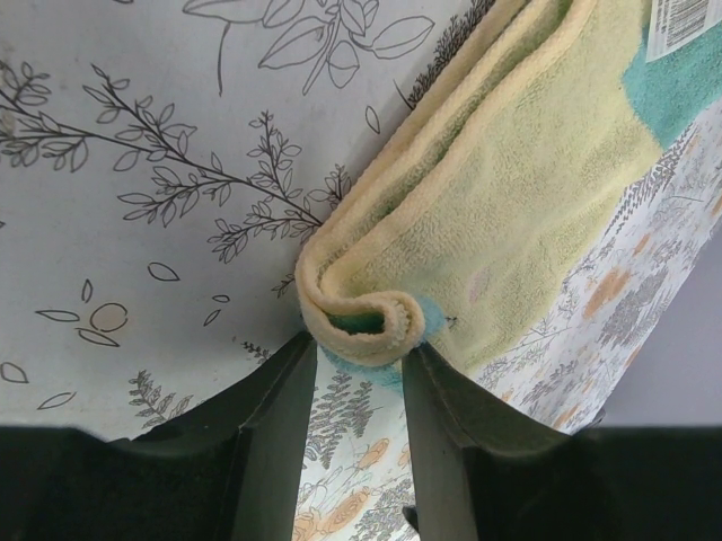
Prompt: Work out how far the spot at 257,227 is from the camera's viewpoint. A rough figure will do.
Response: Approx. 0.12 m.

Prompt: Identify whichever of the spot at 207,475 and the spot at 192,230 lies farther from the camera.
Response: The spot at 192,230.

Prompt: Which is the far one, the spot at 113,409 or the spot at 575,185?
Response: The spot at 575,185.

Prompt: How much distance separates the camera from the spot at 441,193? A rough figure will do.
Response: Approx. 0.13 m.

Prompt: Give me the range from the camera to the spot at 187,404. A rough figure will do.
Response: Approx. 0.13 m.

